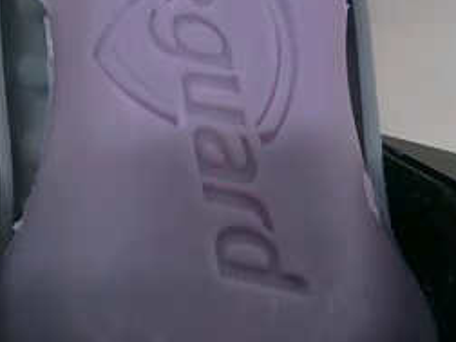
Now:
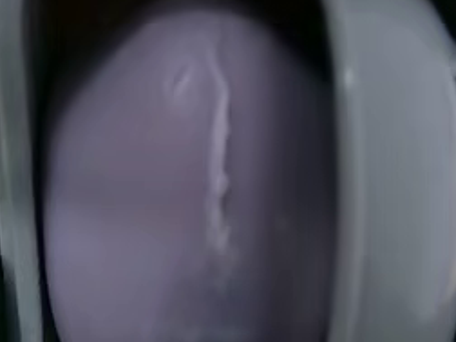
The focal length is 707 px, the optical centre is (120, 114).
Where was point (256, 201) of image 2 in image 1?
moved
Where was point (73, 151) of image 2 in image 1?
moved
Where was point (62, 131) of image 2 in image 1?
moved
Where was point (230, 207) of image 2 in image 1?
moved
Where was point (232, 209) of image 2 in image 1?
moved
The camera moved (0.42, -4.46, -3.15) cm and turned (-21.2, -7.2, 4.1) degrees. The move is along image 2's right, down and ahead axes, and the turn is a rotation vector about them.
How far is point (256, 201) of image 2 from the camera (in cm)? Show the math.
Same point in image 1: it moved, so can't triangulate
Estimated depth ≈ 5.6 cm
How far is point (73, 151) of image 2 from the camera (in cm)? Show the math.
Same point in image 1: it moved, so can't triangulate
Estimated depth ≈ 6.0 cm
